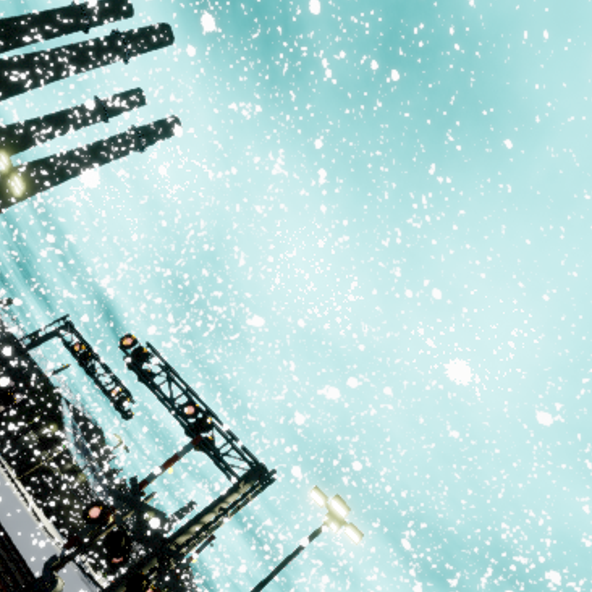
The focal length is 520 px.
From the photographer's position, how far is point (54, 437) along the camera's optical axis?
5967 cm

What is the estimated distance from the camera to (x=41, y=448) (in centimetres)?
5922

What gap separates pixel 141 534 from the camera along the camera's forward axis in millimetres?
15192

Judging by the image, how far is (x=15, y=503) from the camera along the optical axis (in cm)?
3791

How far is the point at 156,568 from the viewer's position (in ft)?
51.0

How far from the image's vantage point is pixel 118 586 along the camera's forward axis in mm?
15281

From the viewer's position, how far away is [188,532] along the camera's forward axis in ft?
54.4

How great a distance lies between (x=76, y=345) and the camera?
31.6 m

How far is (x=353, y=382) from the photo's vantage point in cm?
714

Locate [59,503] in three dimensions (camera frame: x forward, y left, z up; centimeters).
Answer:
(5583, 2657, -2354)
